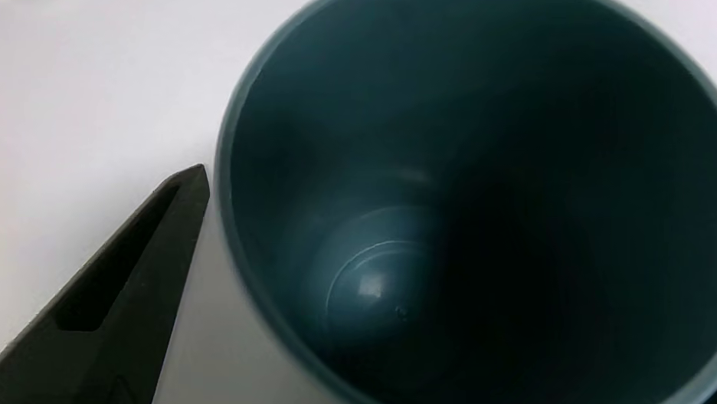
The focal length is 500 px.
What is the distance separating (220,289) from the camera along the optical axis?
0.168m

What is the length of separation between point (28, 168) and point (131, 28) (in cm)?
7.4

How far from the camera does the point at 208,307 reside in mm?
165

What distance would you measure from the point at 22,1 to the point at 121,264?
20.1cm

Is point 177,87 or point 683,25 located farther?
point 683,25

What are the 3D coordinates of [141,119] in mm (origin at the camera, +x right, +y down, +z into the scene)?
(-86, -33, 196)

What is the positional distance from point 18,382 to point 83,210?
12.8 centimetres

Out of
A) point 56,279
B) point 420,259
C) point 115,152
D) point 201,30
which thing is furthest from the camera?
point 201,30

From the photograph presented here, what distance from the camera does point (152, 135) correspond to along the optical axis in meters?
0.193

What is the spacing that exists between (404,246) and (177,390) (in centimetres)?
8.4

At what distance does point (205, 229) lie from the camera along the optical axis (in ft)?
0.580

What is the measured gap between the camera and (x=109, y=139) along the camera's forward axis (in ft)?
0.626

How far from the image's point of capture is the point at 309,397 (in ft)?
0.505

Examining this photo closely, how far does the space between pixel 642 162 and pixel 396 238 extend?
0.076 metres

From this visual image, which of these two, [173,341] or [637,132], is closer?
[637,132]

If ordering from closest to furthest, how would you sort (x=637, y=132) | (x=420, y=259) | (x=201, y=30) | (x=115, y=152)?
(x=637, y=132) → (x=420, y=259) → (x=115, y=152) → (x=201, y=30)

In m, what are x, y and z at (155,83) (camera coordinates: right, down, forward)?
(-0.083, -0.049, 0.203)

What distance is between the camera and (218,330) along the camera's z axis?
16.2 cm

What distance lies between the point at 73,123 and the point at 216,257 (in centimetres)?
8.3

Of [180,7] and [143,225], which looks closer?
[143,225]

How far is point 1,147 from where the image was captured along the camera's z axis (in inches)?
7.39

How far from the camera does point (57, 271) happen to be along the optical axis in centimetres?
16.8

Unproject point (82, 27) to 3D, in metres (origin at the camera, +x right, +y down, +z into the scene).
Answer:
(-0.121, -0.076, 0.215)
